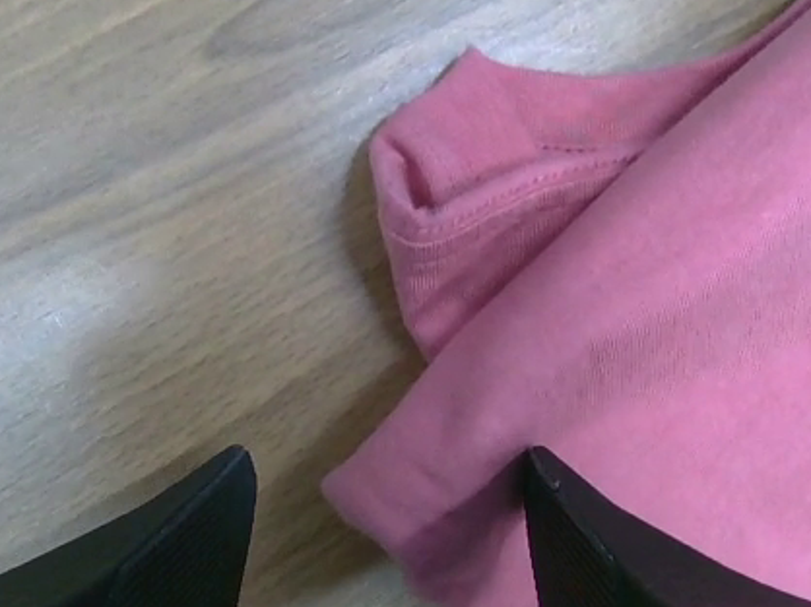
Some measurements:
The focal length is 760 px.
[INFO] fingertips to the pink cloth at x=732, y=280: 0.08 m
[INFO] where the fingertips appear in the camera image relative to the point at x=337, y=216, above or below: below
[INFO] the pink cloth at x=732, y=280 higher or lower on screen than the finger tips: higher
